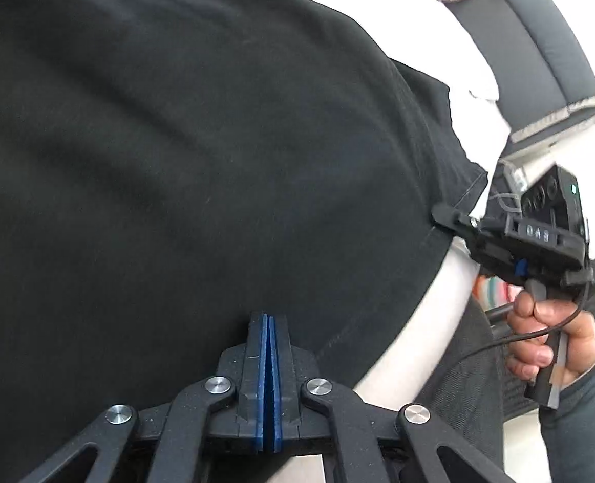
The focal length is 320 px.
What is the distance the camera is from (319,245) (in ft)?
0.518

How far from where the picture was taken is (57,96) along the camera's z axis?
0.085 metres

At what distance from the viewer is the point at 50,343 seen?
0.073 m

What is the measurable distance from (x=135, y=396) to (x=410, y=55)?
1.985 feet

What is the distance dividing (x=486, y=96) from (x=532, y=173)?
0.472 meters

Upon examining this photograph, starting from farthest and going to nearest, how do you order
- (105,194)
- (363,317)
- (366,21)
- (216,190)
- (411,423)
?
(366,21)
(363,317)
(216,190)
(105,194)
(411,423)

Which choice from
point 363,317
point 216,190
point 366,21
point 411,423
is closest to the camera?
point 411,423

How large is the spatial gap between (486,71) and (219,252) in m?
1.339

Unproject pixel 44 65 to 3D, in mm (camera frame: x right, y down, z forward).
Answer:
(-100, -73, 82)

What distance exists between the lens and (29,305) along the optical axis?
0.232 ft

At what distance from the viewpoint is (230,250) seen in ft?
0.408

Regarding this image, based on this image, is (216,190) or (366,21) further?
(366,21)

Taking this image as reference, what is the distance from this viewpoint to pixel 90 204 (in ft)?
0.297

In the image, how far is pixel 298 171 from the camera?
15.9 centimetres

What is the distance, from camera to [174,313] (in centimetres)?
10.4

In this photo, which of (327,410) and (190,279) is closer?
(327,410)

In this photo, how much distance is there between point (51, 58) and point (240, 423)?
0.149 m

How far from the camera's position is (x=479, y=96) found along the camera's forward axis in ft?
2.964

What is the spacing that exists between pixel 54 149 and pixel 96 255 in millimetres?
43

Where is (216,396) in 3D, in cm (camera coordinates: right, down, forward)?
(-1.9, 3.8, 7.0)

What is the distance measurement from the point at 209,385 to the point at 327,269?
3.72 inches

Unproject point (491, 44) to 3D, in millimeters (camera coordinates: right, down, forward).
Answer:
(840, -828, 948)

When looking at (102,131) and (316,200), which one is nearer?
(102,131)
